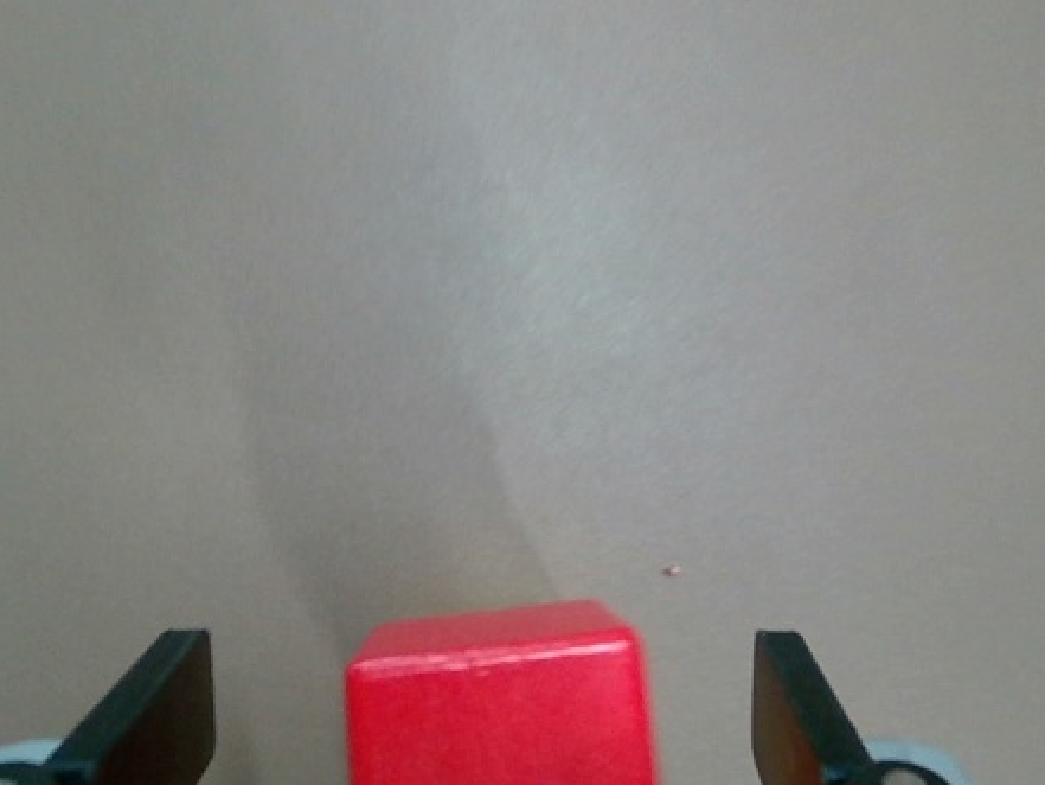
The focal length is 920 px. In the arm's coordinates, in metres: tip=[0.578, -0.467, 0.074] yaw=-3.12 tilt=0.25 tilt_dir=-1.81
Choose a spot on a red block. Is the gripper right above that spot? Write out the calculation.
Red block: at (503, 734)
Going straight down, the gripper lands at: (485, 651)
Offset right in the picture: about 0.004 m
Offset up in the picture: about -0.012 m
Picture right, in the arm's axes = (cos(yaw), sin(yaw)) = (cos(-3.12), sin(-3.12)) = (-1.000, -0.022)
Picture up, in the arm's axes = (-sin(yaw), cos(yaw)) = (0.022, -1.000)
Move = offset right * picture right + offset up * picture up = 0.004 * (-1.000, -0.022) + (-0.012) * (0.022, -1.000) = (-0.004, 0.012) m
Goal = tip + move = (0.578, -0.467) + (-0.004, 0.012) = (0.574, -0.455) m
Distance to move = sqrt((-0.004)^2 + 0.012^2) = 0.013 m
Lined up (within 0.02 m)? 0.013 < 0.02, so yes
